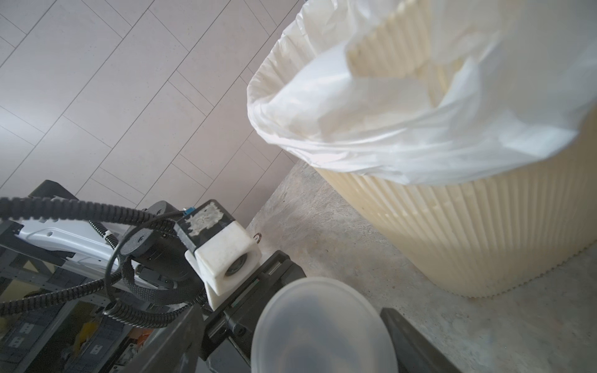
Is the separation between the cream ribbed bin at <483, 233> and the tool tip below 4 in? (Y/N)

N

